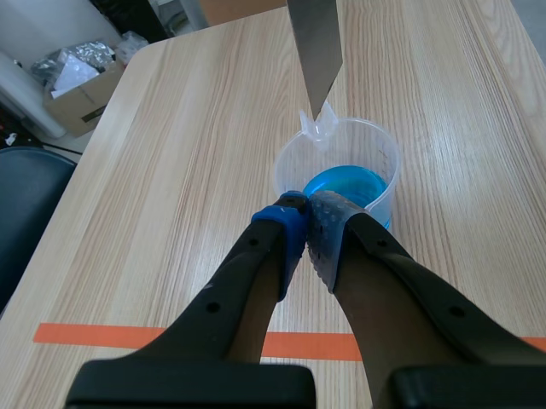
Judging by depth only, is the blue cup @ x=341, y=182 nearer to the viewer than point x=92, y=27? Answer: yep
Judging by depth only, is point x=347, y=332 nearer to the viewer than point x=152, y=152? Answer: yep
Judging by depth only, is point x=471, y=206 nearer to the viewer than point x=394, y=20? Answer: yep
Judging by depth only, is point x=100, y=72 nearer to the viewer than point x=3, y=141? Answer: nope
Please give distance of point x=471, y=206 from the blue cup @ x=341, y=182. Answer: Going straight from point x=471, y=206 to the blue cup @ x=341, y=182 covers 11.3 cm.
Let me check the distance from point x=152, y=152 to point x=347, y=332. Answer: A string stretched from point x=152, y=152 to point x=347, y=332 would measure 35.0 cm.
